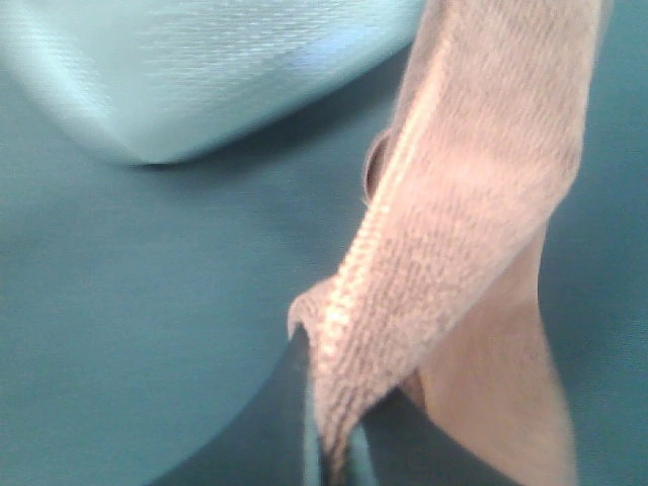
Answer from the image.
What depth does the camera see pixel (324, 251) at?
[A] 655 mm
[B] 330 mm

[B]

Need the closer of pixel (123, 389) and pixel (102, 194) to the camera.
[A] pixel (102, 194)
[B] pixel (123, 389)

[B]

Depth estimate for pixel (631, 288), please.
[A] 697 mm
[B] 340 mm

[B]

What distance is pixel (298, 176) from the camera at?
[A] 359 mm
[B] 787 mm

[A]

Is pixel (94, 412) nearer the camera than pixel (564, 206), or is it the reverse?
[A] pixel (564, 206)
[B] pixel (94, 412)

[B]

